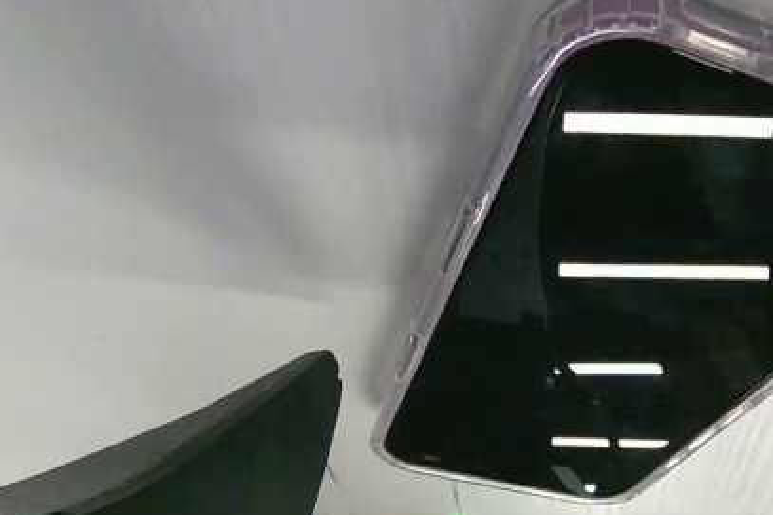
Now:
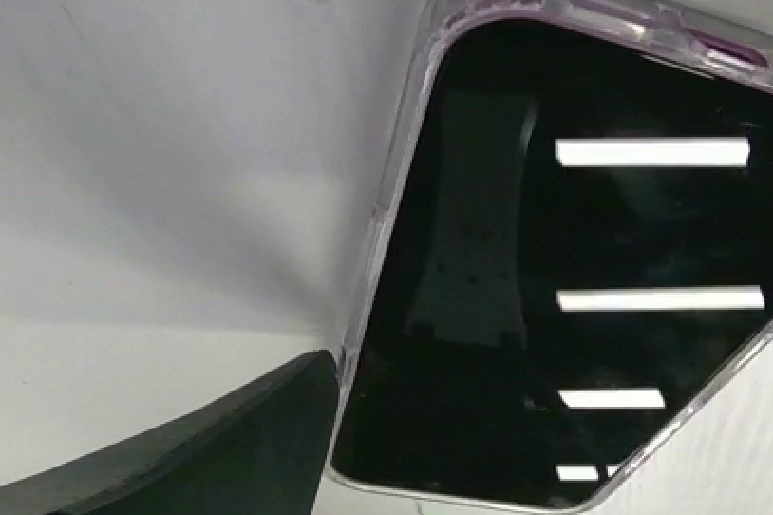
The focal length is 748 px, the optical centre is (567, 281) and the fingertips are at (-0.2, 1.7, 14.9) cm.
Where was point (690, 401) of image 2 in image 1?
[739, 404]
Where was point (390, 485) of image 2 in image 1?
[431, 466]
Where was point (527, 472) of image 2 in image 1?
[566, 462]
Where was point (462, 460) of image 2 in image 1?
[506, 447]
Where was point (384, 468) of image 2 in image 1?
[428, 449]
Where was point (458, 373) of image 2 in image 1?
[516, 363]
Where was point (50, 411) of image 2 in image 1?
[124, 369]
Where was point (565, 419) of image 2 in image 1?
[613, 413]
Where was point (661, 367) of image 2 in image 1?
[715, 370]
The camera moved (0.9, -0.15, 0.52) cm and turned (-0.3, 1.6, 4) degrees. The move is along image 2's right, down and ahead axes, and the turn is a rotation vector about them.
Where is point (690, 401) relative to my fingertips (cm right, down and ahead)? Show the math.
Same point in image 1: (739, 404)
Lens distortion: small
Corrected for the turn = (739, 404) rotated by (0.3, -1.6, -4) degrees = (725, 388)
Disparity in x = 725 - 690 = 35 px
Pixels from centre = 725 - 567 = 158 px
Depth = (focal length · move right - pixels from centre · move ahead) / disparity = (748 · 0.9 - 158 · 0.52) / 35 = (673.2 - 82.16) / 35 = 591.04 / 35 = 16.9 cm
Right of the camera = (x - centre x) · depth / focal length = (690 - 567) · 16.9 / 748 = 2.8 cm
Down from the camera = (y - centre y) · depth / focal length = (401 - 281) · 16.9 / 748 = 2.7 cm
Offset = (right, down, depth) - fingertips = (2.8, 2.7, 16.9) - (-0.2, 1.7, 14.9) = (3.0, 1.0, 2.0) cm
Is that point where the fingertips would close? no
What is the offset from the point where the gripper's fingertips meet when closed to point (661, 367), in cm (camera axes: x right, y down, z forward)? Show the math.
Same point in image 1: (715, 370)
Lens distortion: small
Corrected for the turn = (715, 370) rotated by (0.3, -1.6, -4) degrees = (699, 356)
Disparity in x = 699 - 661 = 38 px
Pixels from centre = 699 - 567 = 132 px
Depth = (focal length · move right - pixels from centre · move ahead) / disparity = (748 · 0.9 - 132 · 0.52) / 38 = (673.2 - 68.64) / 38 = 604.56 / 38 = 15.9 cm
Right of the camera = (x - centre x) · depth / focal length = (661 - 567) · 15.9 / 748 = 2.0 cm
Down from the camera = (y - centre y) · depth / focal length = (367 - 281) · 15.9 / 748 = 1.8 cm
Offset = (right, down, depth) - fingertips = (2.0, 1.8, 15.9) - (-0.2, 1.7, 14.9) = (2.2, 0.1, 1.0) cm
Is that point where the fingertips would close? maybe
